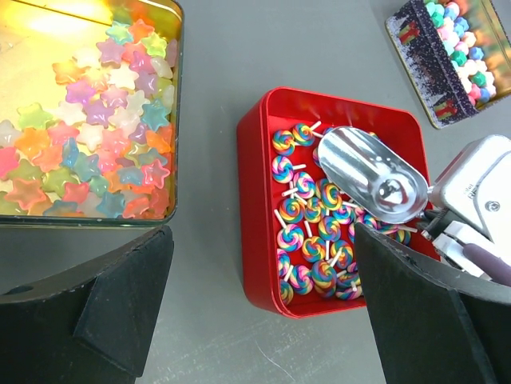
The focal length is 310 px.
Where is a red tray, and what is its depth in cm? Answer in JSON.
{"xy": [284, 107], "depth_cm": 30.0}
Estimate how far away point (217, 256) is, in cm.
26.7
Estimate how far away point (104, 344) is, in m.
0.087
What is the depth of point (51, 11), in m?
0.238
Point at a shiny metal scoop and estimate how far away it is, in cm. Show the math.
Position in the image: (357, 162)
Endpoints: (324, 136), (418, 212)
Apparent span = √((418 − 324)² + (212 − 136)²) = 121 px
Real span ≈ 11.6 cm
Depth = focal length × real span ÷ apparent span = 310 × 11.6 ÷ 121 = 29.7 cm
